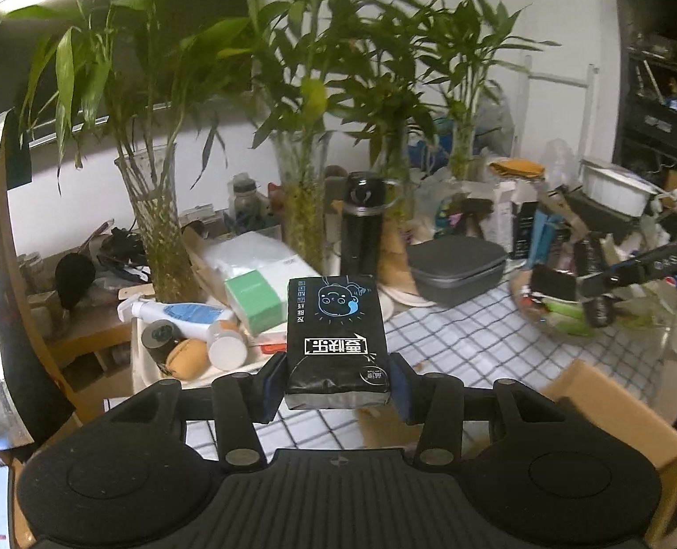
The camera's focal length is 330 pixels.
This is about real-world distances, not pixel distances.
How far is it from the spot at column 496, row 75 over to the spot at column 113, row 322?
~172.1 centimeters
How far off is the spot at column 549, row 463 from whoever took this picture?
Maybe 4.8 centimeters.
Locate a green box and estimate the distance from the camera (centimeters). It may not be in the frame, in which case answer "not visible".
column 255, row 299, 45.5 centimeters
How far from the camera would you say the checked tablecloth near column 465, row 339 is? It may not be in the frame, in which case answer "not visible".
That's 50.5 centimeters.
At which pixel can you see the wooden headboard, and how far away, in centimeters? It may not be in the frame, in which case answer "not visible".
not visible
